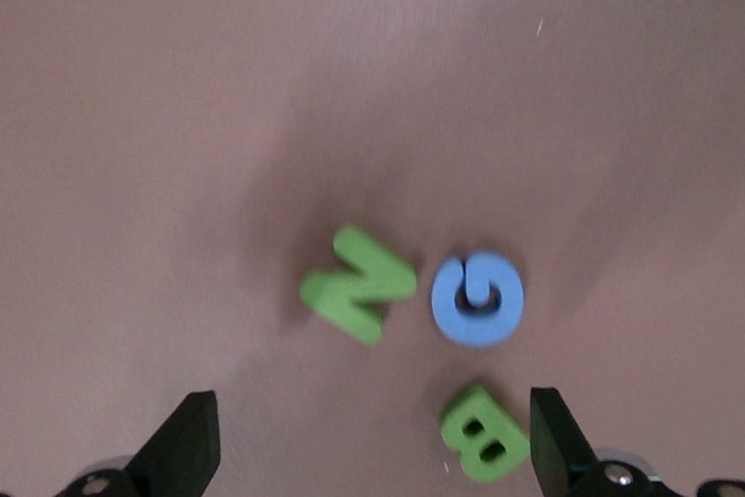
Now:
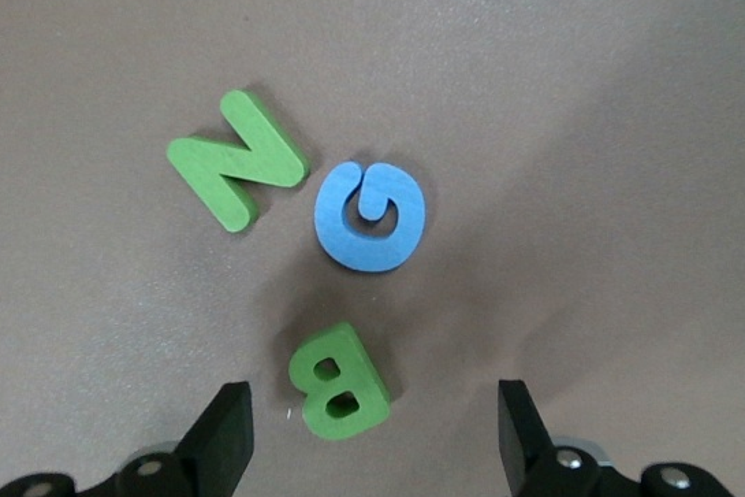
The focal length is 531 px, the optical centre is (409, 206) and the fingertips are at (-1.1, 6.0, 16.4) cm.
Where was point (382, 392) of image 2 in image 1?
[522, 433]
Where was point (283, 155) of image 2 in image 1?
[397, 273]
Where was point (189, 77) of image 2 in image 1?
[296, 226]
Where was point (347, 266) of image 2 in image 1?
[470, 346]
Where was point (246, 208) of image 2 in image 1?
[376, 322]
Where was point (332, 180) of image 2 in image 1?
[441, 280]
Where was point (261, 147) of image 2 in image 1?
[377, 270]
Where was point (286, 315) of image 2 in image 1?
[430, 397]
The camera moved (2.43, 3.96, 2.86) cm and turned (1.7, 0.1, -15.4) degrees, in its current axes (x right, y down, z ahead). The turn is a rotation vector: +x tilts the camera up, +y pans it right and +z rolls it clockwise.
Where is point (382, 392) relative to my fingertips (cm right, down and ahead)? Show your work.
Match in image 1: (522, 433)
Lens distortion: small
Corrected for the turn = (522, 433) rotated by (-1.7, -0.1, 15.4) degrees = (455, 474)
Shift in y = 474 - 392 = 82 px
Pixels from centre = 474 - 206 = 268 px
Depth = (focal length * move down - pixels from centre * move ahead) / shift = (531 * 3.96 - 268 * 2.86) / 82 = (2102.76 - 766.48) / 82 = 1336.28 / 82 = 16.3 cm
Right of the camera = (x - centre x) * depth / focal length = (382 - 409) * 16.3 / 531 = -0.8 cm
Down from the camera = (y - centre y) * depth / focal length = (392 - 206) * 16.3 / 531 = 5.7 cm
From the fingertips = (right, down, depth) - fingertips = (-0.8, 5.7, 16.3) - (-1.1, 6.0, 16.4) = (0.3, -0.3, -0.1) cm
If I closed now, would that point be between the fingertips? yes
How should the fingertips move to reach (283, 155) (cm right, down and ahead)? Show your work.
Match in image 1: (397, 273)
Lens distortion: small
Corrected for the turn = (397, 273) rotated by (-1.7, -0.1, 15.4) degrees = (376, 283)
Shift in y = 283 - 155 = 128 px
Pixels from centre = 283 - 206 = 77 px
Depth = (focal length * move down - pixels from centre * move ahead) / shift = (531 * 3.96 - 77 * 2.86) / 128 = (2102.76 - 220.22) / 128 = 1882.54 / 128 = 14.7 cm
Right of the camera = (x - centre x) * depth / focal length = (283 - 409) * 14.7 / 531 = -3.5 cm
Down from the camera = (y - centre y) * depth / focal length = (155 - 206) * 14.7 / 531 = -1.4 cm
From the fingertips = (right, down, depth) - fingertips = (-3.5, -1.4, 14.7) - (-1.1, 6.0, 16.4) = (-2.4, -7.4, -1.7) cm
If I closed now, would that point be between the fingertips? no
